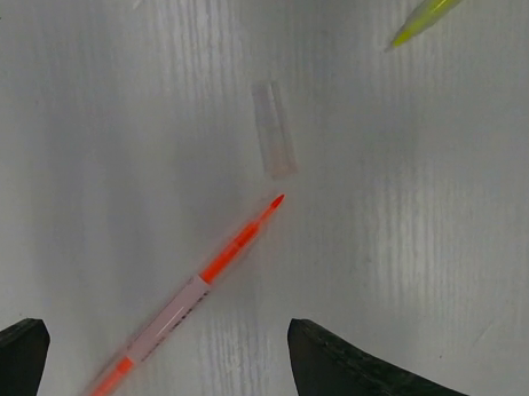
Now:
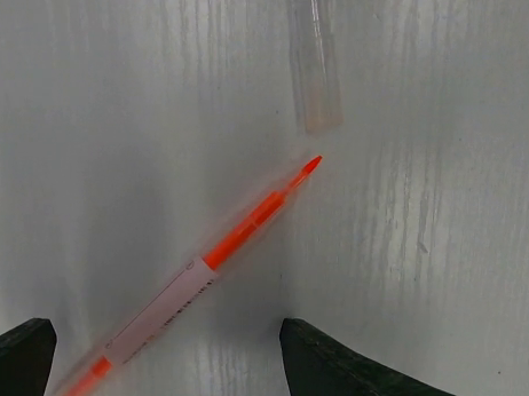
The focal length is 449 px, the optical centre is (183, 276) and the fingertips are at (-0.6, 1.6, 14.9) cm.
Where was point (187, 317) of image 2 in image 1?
[190, 321]
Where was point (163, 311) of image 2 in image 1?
[171, 318]
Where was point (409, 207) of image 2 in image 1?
[355, 230]
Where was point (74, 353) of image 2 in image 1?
[102, 354]
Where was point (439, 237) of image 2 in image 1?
[379, 251]
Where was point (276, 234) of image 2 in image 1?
[254, 254]
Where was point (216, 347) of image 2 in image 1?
[216, 344]
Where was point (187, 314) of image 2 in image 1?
[190, 318]
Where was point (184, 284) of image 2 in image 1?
[186, 295]
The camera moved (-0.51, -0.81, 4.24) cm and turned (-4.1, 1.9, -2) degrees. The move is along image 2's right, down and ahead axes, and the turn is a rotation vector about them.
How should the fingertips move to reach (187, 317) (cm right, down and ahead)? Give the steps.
Match in image 1: (190, 321)
Lens distortion: small
With the camera's turn undone = (190, 321) rotated by (4.1, -1.9, 2) degrees = (174, 289)
Disparity in y = 289 - 317 = -28 px
Pixels from centre = 289 - 276 = 13 px
Depth = (focal length * move down - pixels from centre * move ahead) / disparity = (449 * (-0.81) - 13 * 4.24) / (-28) = (-363.69 - 55.12) / (-28) = -418.81 / (-28) = 15.0 cm
Right of the camera = (x - centre x) * depth / focal length = (187 - 183) * 15.0 / 449 = 0.1 cm
Down from the camera = (y - centre y) * depth / focal length = (317 - 276) * 15.0 / 449 = 1.4 cm
From the fingertips = (right, down, depth) - fingertips = (0.1, 1.4, 15.0) - (-0.6, 1.6, 14.9) = (0.7, -0.2, 0.1) cm
Between the fingers? yes
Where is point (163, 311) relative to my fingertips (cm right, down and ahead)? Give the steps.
Match in image 1: (171, 318)
Lens distortion: small
With the camera's turn undone = (171, 318) rotated by (4.1, -1.9, 2) degrees = (155, 285)
Disparity in y = 285 - 311 = -26 px
Pixels from centre = 285 - 276 = 9 px
Depth = (focal length * move down - pixels from centre * move ahead) / disparity = (449 * (-0.81) - 9 * 4.24) / (-26) = (-363.69 - 38.16) / (-26) = -401.85 / (-26) = 15.5 cm
Right of the camera = (x - centre x) * depth / focal length = (163 - 183) * 15.5 / 449 = -0.7 cm
Down from the camera = (y - centre y) * depth / focal length = (311 - 276) * 15.5 / 449 = 1.2 cm
From the fingertips = (right, down, depth) - fingertips = (-0.7, 1.2, 15.5) - (-0.6, 1.6, 14.9) = (-0.1, -0.4, 0.6) cm
Between the fingers? maybe
